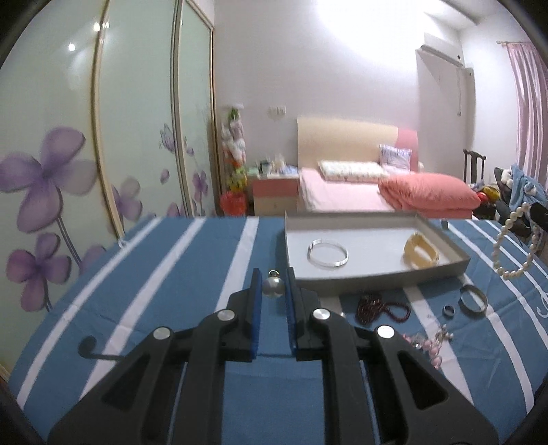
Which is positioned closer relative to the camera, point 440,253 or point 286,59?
point 440,253

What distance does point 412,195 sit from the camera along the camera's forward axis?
41.41 inches

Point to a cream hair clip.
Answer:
(420, 251)

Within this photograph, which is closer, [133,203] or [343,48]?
[133,203]

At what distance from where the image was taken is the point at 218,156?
2.190m

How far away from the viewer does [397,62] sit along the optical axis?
1587mm

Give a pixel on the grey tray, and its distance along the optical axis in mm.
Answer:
(376, 276), 241 mm

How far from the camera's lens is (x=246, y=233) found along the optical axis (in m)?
0.421

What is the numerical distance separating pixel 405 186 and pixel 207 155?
172.7cm

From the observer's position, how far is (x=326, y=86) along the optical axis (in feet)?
6.011

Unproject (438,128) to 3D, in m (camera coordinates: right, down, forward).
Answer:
(2.115, -1.217, 1.870)

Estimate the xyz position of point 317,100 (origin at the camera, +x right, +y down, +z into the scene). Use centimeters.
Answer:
(45.7, -128.2, 191.0)

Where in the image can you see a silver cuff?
(473, 297)

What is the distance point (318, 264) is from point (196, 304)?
0.629ft

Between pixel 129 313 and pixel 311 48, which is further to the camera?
pixel 311 48

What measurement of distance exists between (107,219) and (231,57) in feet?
6.761

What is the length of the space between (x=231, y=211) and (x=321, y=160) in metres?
1.065

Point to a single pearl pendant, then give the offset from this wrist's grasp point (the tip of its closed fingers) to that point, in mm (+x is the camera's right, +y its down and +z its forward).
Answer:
(273, 285), offset (0, 1, -12)

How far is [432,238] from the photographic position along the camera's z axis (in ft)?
1.162

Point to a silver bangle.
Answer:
(326,252)

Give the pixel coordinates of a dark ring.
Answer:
[448,310]

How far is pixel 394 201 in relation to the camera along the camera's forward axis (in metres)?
1.303

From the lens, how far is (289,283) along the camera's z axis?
0.104 meters
